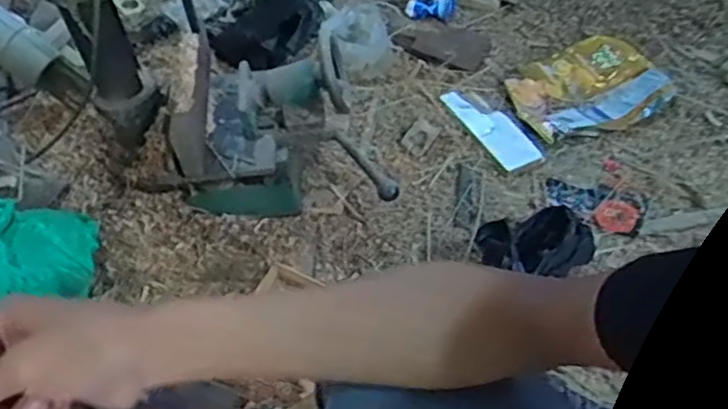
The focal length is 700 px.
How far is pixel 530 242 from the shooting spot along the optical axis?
1.01 metres

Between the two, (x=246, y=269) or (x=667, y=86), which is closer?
(x=246, y=269)

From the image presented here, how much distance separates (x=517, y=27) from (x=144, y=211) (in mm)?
840

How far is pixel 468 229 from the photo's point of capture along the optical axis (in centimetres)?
112.2

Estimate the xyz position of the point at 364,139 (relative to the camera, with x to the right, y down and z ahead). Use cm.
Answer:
(0.1, -11.5, 124.4)

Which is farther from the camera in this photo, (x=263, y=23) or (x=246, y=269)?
(x=263, y=23)

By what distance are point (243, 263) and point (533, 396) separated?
638 millimetres

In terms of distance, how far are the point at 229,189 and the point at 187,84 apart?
6.55 inches

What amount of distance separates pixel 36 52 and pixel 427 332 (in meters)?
1.05

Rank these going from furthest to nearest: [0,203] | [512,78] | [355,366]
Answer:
[512,78], [0,203], [355,366]

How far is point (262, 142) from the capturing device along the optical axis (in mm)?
1024

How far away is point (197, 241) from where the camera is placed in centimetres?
106.2

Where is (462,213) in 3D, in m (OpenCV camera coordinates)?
(0.160, 0.015, 1.141)

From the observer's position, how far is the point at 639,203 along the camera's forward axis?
1.14 meters

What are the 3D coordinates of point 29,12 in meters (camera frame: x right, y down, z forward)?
(-0.754, -0.432, 1.587)

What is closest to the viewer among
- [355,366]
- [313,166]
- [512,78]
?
[355,366]

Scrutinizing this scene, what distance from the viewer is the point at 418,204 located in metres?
1.16

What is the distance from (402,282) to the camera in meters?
0.42

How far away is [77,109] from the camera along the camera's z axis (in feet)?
4.12

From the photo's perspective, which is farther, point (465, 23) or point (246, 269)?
point (465, 23)

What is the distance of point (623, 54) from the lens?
135.2 centimetres

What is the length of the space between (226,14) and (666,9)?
0.89 m

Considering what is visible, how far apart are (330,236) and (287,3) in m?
0.41
